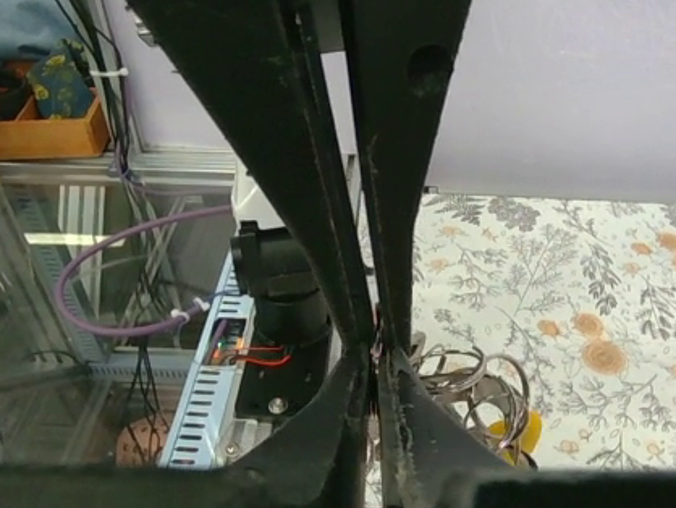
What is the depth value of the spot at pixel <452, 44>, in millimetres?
About 99 mm from the camera.
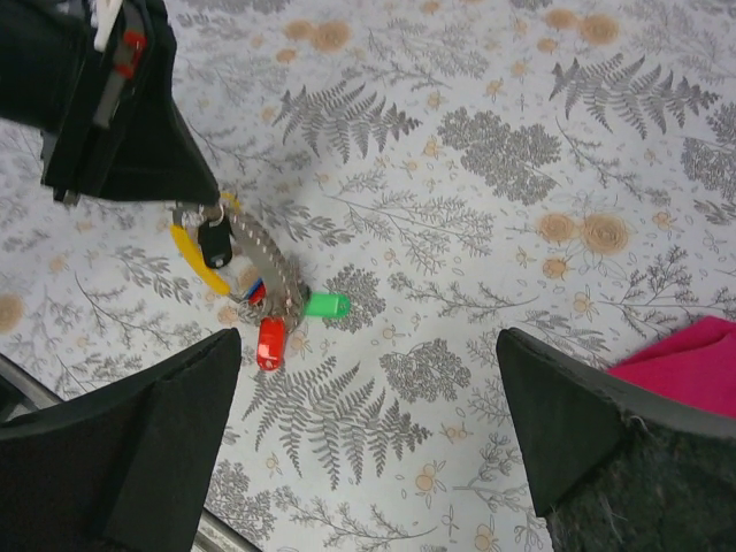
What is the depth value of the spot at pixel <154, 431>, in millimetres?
About 91 mm from the camera.
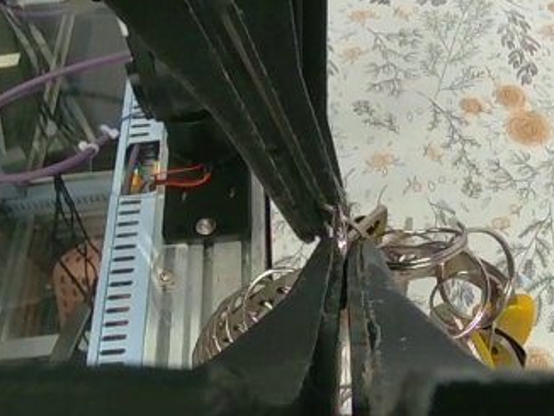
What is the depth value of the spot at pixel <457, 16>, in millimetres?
About 660 mm from the camera.
